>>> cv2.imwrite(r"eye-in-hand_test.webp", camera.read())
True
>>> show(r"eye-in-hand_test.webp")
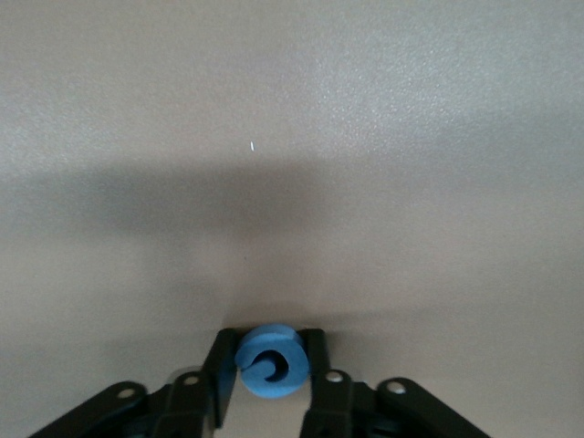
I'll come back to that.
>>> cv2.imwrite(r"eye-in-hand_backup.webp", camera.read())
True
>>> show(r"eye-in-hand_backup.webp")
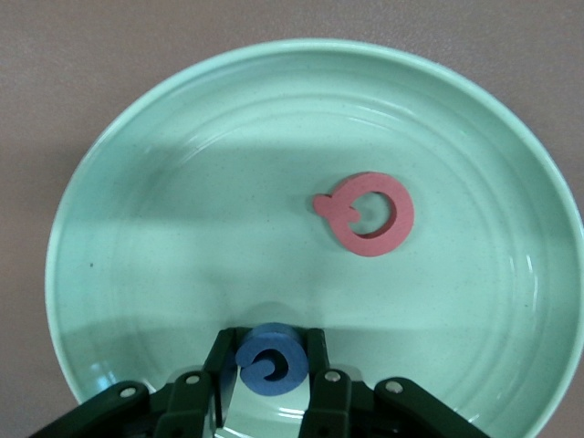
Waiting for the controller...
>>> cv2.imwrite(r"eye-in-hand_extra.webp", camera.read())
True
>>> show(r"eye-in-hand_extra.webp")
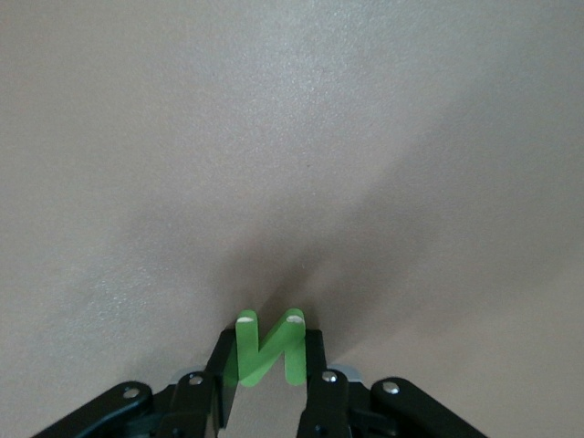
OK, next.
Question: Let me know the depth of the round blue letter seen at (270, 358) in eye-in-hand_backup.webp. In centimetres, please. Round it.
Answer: Its depth is about 15 cm.

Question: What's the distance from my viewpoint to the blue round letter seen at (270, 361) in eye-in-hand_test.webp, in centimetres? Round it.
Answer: 15 cm from the camera.

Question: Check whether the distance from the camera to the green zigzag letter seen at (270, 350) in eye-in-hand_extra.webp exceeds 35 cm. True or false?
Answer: False.

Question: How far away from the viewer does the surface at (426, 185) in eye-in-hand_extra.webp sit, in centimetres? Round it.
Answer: Depth: 15 cm.

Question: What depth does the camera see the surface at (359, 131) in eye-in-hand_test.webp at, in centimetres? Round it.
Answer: About 14 cm from the camera.

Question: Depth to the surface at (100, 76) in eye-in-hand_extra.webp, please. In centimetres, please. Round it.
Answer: Around 14 cm.

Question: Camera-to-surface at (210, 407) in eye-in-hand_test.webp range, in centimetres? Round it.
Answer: Close to 11 cm.

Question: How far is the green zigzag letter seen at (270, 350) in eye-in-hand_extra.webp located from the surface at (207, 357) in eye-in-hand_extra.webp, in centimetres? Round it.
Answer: The distance is about 3 cm.

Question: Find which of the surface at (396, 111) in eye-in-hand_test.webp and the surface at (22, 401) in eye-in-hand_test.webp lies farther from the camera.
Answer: The surface at (22, 401) in eye-in-hand_test.webp is farther.

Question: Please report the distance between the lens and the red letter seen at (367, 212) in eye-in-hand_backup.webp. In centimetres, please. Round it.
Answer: Close to 14 cm.

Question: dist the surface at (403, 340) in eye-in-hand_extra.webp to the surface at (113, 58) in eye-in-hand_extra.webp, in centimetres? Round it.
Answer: Roughly 17 cm in a straight line.

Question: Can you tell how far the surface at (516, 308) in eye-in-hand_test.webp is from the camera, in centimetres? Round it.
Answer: I'd say 15 cm.

